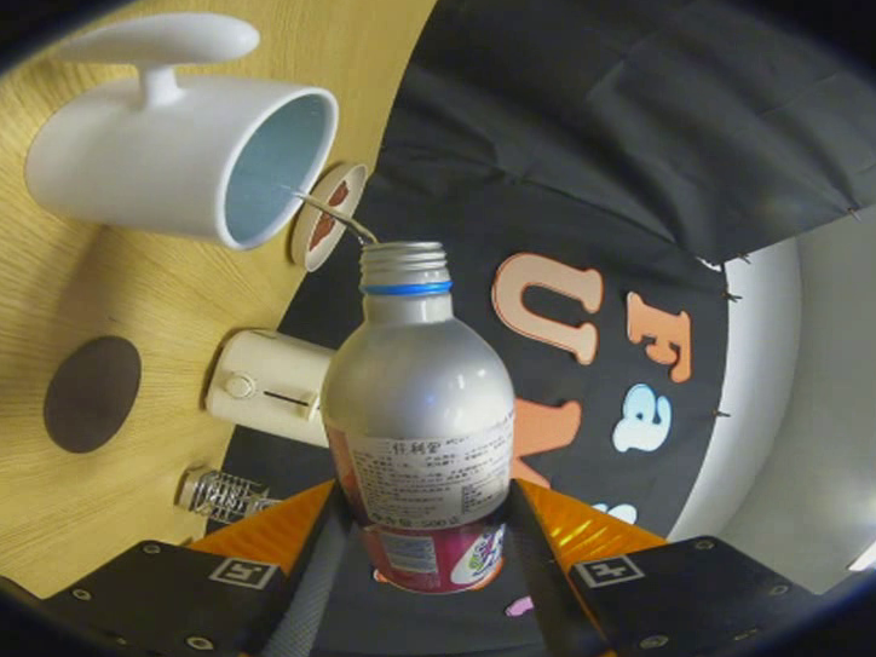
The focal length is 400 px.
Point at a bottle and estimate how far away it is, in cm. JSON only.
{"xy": [420, 388], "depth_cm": 10.3}
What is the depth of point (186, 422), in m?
0.434
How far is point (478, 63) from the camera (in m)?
0.521
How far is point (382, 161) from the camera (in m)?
0.848
